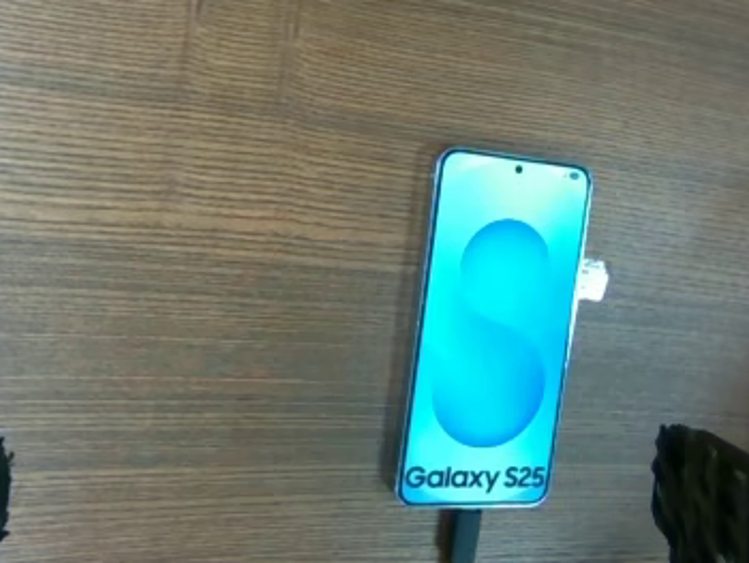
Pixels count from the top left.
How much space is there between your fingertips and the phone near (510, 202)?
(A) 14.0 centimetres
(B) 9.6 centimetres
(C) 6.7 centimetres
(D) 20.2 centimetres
D
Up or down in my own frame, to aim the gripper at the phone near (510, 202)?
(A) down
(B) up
A
